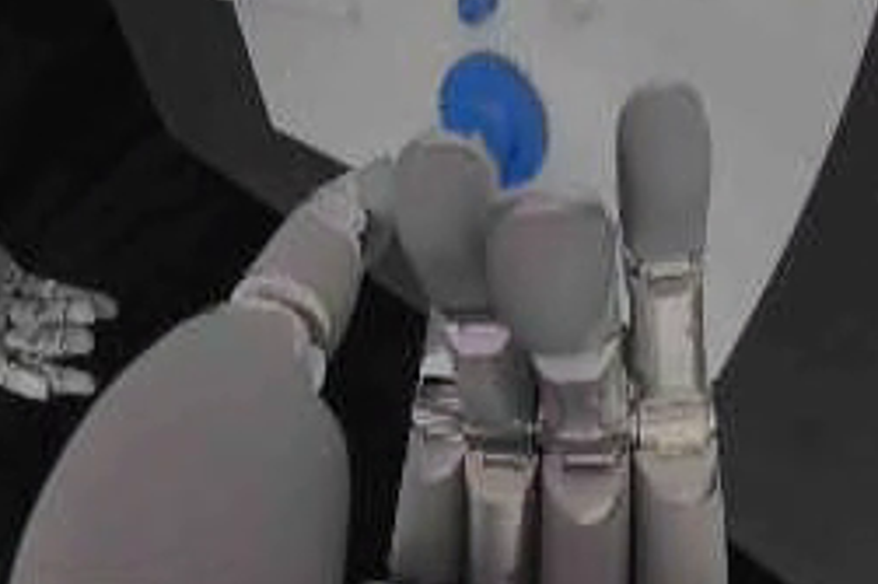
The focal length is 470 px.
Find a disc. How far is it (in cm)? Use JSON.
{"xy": [487, 113], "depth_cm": 20.4}
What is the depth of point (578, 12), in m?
0.159
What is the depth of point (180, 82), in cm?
53.9
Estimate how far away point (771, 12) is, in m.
0.111
